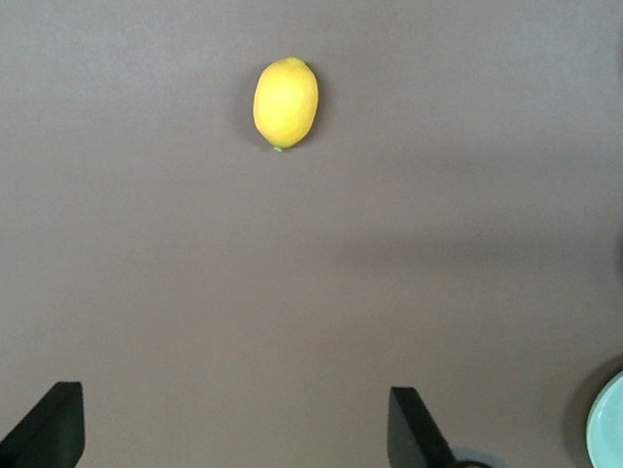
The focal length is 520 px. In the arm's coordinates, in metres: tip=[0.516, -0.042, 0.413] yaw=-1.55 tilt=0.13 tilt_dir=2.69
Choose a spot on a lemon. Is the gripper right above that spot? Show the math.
Lemon: at (287, 89)
Spot straight below the gripper: (282, 195)
Error right in the image ~ 0.009 m
Error up in the image ~ 0.113 m
Image right, in the arm's axes = (cos(yaw), sin(yaw)) = (cos(-1.55), sin(-1.55)) = (0.021, -1.000)
Image up, in the arm's axes = (-sin(yaw), cos(yaw)) = (1.000, 0.021)
Move = error right * image right + error up * image up = 0.009 * (0.021, -1.000) + 0.113 * (1.000, 0.021) = (0.113, -0.007) m
New position = tip + move = (0.516, -0.042) + (0.113, -0.007) = (0.629, -0.049) m
Length of the move = sqrt(0.113**2 + (-0.007)**2) = 0.113 m
Lined up (within 0.02 m)? 0.113 >= 0.02, so no
